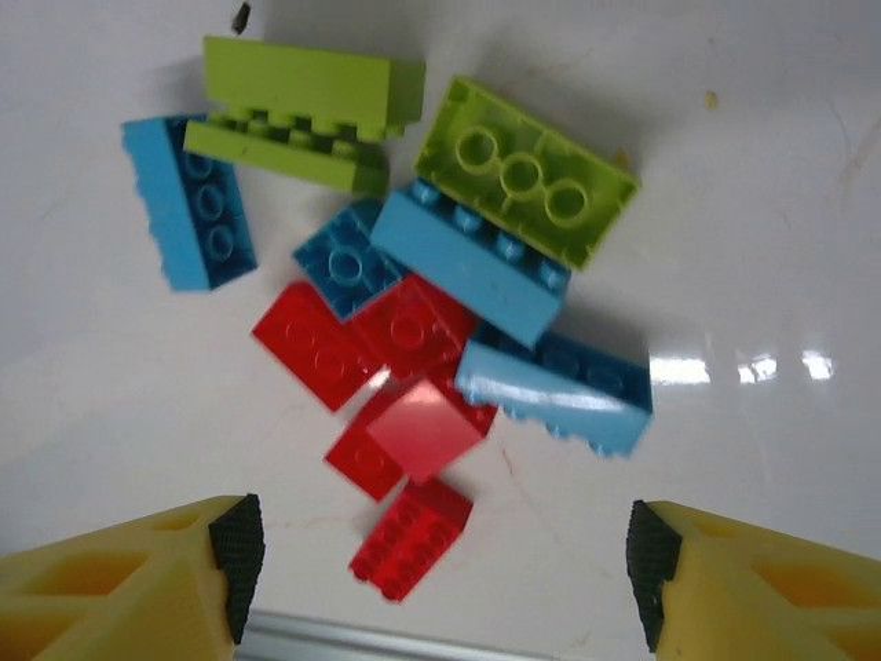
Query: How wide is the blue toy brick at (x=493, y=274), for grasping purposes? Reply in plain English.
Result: In reality, the blue toy brick at (x=493, y=274) is 0.025 m wide.
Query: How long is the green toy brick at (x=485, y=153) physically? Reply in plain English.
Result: The real-world length of the green toy brick at (x=485, y=153) comes to approximately 0.062 m.
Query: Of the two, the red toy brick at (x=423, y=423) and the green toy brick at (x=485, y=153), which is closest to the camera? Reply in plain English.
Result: The nearer to the camera, of the red toy brick at (x=423, y=423) and the green toy brick at (x=485, y=153), is the green toy brick.
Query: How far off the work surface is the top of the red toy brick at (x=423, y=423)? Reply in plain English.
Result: The top of the red toy brick at (x=423, y=423) is 0.031 m above the work surface.
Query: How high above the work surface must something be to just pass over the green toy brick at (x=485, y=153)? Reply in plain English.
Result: Measured up from the work surface, the highest point of the green toy brick at (x=485, y=153) is at 0.022 m.
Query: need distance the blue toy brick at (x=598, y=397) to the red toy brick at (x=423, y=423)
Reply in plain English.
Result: The distance of the blue toy brick at (x=598, y=397) from the red toy brick at (x=423, y=423) is about 0.064 m.
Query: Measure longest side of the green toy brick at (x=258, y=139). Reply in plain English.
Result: Measured end to end, the green toy brick at (x=258, y=139) is approximately 0.068 m.
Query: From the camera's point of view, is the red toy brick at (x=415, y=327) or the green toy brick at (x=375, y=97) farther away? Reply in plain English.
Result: Of the green toy brick at (x=375, y=97) and the red toy brick at (x=415, y=327), the more remote from the camera is the red toy brick.
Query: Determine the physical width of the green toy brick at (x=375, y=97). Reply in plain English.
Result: The green toy brick at (x=375, y=97) measures 0.019 m across.
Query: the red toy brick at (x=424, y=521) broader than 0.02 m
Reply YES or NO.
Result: YES.
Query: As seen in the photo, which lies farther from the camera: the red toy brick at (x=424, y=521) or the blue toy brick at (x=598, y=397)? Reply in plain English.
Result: Of the red toy brick at (x=424, y=521) and the blue toy brick at (x=598, y=397), the more distant from the viewpoint is the red toy brick.
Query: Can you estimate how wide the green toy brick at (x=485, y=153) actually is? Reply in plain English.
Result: Width-wise, the green toy brick at (x=485, y=153) comes in at 0.032 m.
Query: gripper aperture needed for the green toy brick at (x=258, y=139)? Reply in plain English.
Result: The green toy brick at (x=258, y=139) is roughly 0.018 m across.
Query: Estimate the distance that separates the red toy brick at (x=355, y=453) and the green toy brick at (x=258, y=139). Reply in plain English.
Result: The distance separating the red toy brick at (x=355, y=453) and the green toy brick at (x=258, y=139) is roughly 0.127 m.
